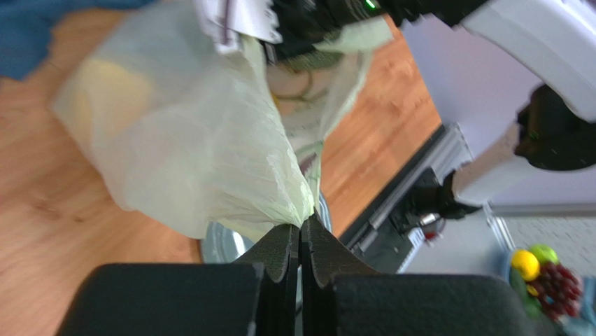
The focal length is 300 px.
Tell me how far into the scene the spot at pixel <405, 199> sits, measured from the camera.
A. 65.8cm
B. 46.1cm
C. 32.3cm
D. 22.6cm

A.

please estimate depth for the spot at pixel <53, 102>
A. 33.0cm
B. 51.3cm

A.

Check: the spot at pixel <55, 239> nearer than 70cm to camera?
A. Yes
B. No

A.

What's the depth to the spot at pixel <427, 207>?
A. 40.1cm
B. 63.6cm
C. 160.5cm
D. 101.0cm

B.

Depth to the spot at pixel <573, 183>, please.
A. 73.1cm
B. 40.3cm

A.

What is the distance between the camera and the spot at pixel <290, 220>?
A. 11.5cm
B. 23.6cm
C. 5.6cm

A.

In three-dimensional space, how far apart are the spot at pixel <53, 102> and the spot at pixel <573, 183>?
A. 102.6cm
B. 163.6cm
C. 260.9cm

A.

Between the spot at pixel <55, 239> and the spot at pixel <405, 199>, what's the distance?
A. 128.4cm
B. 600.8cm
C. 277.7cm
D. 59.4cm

D.

